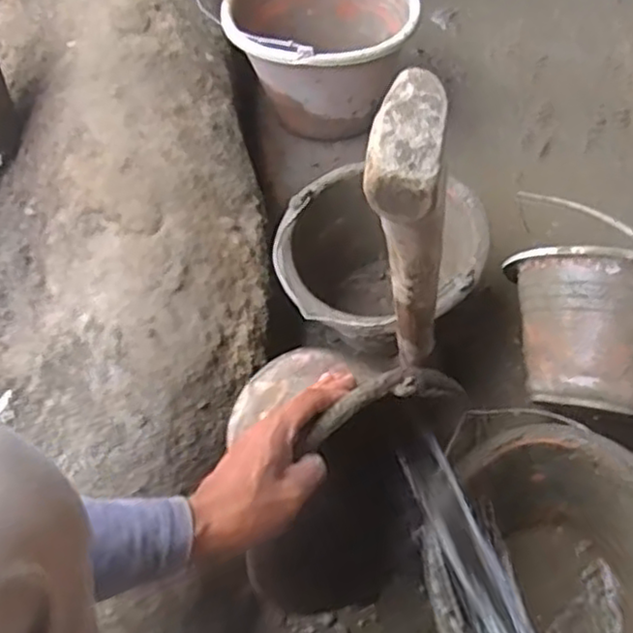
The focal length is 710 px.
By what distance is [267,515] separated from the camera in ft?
1.788

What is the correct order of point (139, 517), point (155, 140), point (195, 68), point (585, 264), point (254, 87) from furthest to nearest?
1. point (254, 87)
2. point (195, 68)
3. point (155, 140)
4. point (585, 264)
5. point (139, 517)

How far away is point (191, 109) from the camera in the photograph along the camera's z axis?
936mm

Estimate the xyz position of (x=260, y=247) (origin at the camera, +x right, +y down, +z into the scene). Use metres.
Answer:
(-0.066, -0.086, 0.872)

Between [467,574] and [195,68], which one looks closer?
[467,574]

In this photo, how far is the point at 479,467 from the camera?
2.370 ft

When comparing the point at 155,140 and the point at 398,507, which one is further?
the point at 155,140

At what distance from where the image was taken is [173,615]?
0.713m

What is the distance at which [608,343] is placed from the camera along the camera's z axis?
0.720 metres

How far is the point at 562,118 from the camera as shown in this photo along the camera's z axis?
43.04 inches

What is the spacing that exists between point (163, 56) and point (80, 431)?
0.509 meters

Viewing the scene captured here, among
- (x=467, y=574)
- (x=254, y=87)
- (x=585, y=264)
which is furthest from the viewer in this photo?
(x=254, y=87)

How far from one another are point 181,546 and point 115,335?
0.307 m

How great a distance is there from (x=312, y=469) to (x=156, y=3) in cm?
74.4

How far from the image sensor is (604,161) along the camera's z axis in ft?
3.416

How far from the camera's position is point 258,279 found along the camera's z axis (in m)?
0.846

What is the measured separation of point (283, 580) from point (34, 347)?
0.396 m

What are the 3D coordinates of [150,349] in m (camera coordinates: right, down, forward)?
(-0.168, 0.032, 0.752)

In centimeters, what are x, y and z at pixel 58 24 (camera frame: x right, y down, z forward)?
(-36.5, -41.7, 101.9)

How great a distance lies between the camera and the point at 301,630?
31.33 inches

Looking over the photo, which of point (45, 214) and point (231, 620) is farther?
point (45, 214)

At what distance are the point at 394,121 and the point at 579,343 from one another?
542mm

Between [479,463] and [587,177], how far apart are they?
534mm
